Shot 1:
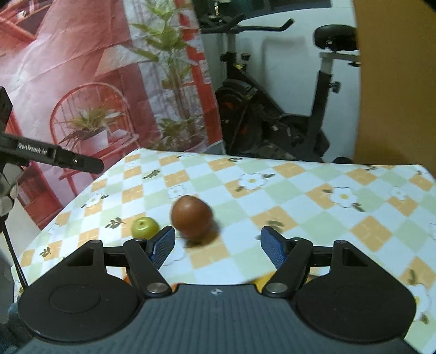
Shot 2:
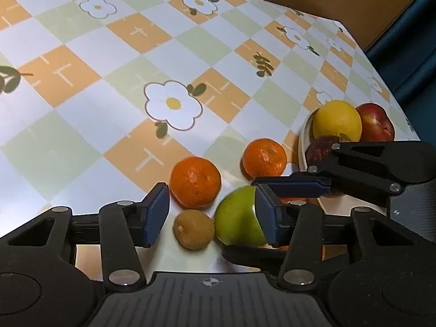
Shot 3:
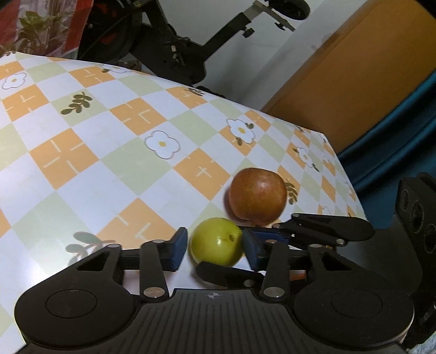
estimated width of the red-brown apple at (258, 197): 60 mm
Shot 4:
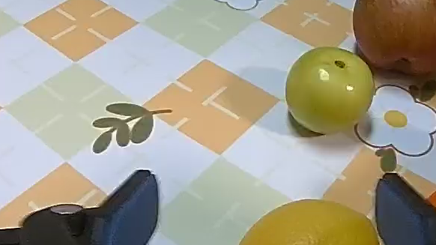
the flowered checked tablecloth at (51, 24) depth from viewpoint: 342 mm
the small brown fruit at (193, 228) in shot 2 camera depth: 178 mm
